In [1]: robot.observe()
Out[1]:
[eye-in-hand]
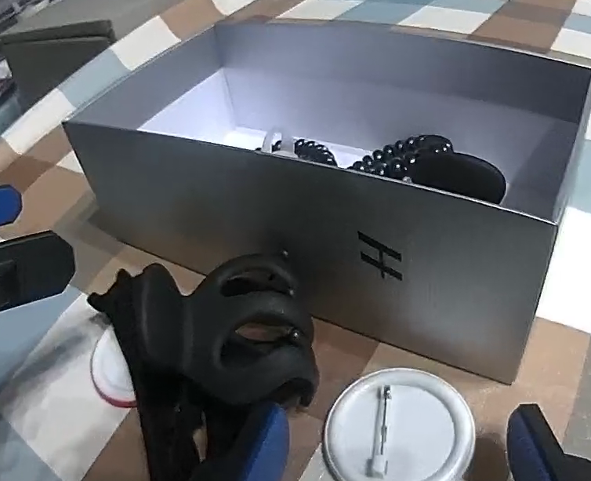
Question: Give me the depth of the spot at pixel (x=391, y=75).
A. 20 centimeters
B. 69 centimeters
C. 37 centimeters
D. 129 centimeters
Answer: A.

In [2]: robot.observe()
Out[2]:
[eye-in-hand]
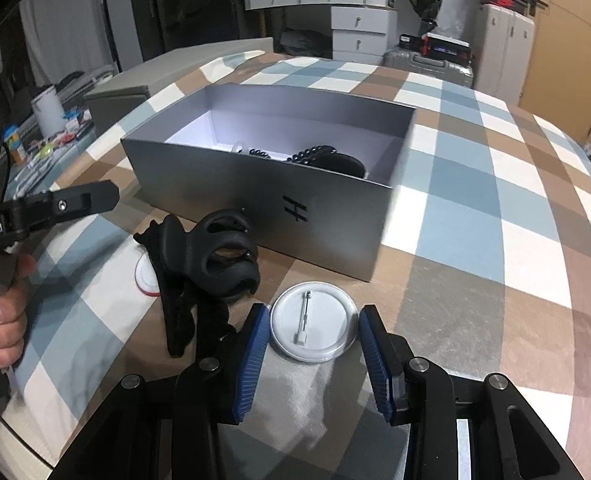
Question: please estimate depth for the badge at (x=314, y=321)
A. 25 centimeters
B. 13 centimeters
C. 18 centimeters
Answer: B.

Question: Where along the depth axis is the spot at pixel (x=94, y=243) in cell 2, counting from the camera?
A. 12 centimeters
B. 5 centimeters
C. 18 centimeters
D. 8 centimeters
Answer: C.

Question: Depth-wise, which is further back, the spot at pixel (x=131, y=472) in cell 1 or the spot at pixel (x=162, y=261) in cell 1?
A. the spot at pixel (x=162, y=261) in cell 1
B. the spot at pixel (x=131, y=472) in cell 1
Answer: A.

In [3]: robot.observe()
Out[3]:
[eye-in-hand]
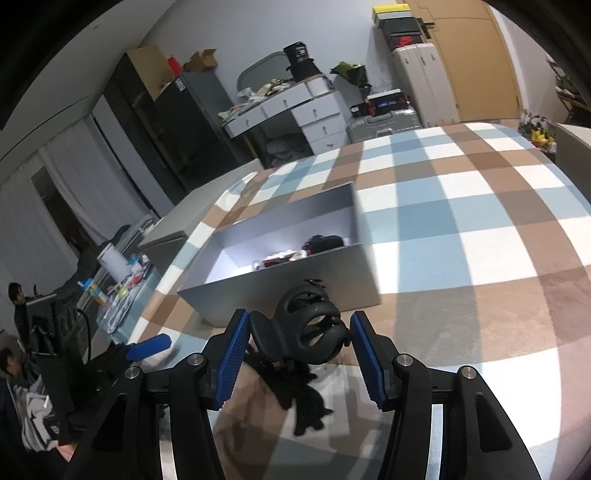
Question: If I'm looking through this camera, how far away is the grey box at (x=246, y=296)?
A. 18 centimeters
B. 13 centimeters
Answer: A.

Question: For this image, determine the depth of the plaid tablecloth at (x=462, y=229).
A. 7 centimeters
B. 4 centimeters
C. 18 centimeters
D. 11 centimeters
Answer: C.

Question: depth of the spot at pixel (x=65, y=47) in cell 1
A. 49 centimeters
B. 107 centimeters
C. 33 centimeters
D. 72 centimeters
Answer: A.

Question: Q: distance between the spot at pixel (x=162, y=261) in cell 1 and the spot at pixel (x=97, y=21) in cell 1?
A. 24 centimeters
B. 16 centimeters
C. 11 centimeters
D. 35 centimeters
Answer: D.

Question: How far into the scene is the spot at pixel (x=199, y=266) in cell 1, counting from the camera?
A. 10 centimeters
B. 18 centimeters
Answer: B.

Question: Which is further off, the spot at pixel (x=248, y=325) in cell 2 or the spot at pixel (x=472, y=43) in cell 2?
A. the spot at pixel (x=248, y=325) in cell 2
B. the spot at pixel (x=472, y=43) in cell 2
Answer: B.

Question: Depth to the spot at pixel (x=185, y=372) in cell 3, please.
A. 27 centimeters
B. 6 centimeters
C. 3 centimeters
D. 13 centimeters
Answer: B.

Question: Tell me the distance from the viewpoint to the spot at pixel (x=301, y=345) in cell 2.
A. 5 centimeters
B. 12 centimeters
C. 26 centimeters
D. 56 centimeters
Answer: B.

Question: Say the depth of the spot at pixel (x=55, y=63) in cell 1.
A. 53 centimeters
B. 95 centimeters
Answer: A.

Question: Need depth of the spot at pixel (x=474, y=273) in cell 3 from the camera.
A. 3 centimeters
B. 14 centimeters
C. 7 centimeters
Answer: B.

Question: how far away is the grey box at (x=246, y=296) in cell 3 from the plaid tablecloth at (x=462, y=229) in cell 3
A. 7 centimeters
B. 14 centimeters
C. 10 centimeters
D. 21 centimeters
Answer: D.

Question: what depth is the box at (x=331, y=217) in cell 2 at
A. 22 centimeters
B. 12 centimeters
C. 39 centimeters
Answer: B.

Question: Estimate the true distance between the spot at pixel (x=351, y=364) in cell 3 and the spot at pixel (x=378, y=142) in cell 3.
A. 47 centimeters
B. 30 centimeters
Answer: A.

